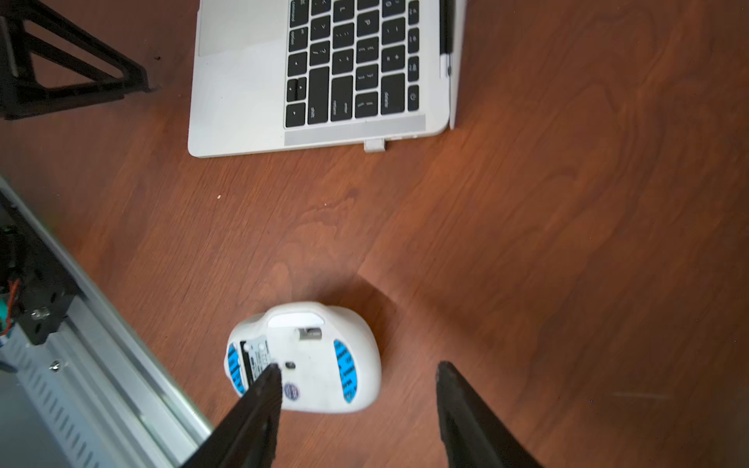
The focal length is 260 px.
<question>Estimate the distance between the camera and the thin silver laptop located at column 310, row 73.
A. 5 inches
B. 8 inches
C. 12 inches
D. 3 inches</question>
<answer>B. 8 inches</answer>
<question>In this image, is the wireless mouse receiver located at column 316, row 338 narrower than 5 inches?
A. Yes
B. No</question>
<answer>A. Yes</answer>
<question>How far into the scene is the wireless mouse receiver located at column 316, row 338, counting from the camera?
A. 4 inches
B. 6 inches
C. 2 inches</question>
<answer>B. 6 inches</answer>
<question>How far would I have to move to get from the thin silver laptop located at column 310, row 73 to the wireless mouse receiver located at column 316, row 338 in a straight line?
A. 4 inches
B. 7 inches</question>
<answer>B. 7 inches</answer>
